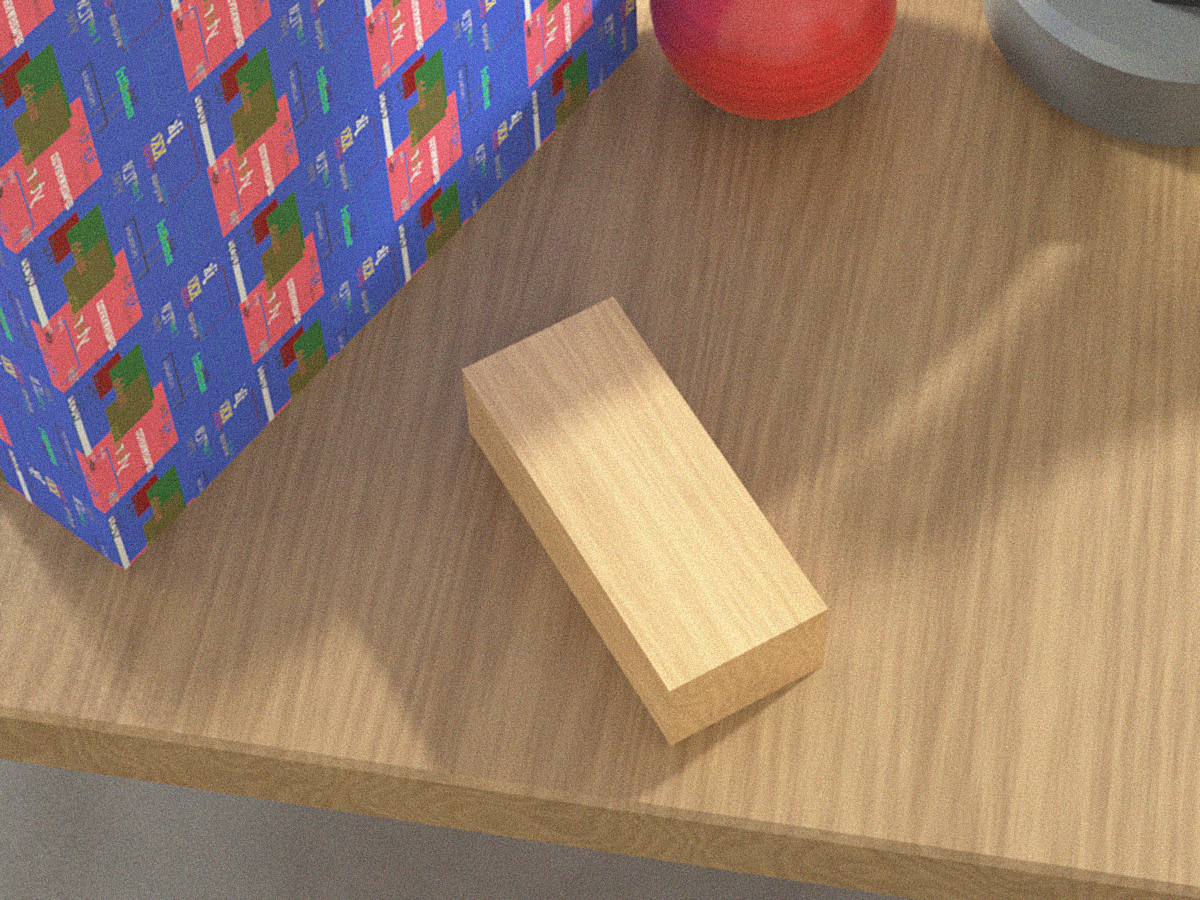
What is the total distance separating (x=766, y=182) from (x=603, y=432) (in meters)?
0.110

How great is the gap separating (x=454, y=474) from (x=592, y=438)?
4.7cm

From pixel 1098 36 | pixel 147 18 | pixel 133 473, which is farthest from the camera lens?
pixel 1098 36

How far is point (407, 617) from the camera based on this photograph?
0.739 m

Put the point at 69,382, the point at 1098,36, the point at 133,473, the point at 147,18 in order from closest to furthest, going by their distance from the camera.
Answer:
the point at 147,18, the point at 69,382, the point at 133,473, the point at 1098,36

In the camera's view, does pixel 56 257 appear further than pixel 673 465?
No

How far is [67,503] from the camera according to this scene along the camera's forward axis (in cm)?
73.8

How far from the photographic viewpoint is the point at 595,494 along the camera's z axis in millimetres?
722

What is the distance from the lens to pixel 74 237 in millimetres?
644

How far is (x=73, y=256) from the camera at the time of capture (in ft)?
2.126

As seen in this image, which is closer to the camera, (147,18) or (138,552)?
(147,18)

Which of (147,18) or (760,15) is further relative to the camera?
(760,15)

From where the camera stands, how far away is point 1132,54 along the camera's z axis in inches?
30.72

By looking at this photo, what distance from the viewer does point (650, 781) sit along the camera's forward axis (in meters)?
0.714

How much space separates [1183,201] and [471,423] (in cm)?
20.1

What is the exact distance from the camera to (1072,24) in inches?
30.93

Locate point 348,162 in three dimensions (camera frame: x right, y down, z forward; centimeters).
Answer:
(-6.1, -7.0, 72.8)

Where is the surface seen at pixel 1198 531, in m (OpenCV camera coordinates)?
(0.149, 0.020, 0.745)

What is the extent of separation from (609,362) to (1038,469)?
113 millimetres

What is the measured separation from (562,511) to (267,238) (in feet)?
0.316

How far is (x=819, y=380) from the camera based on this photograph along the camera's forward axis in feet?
2.531

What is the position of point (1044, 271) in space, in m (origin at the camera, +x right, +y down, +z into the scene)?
(0.117, -0.047, 0.787)

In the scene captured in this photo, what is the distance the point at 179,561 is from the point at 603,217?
0.488ft
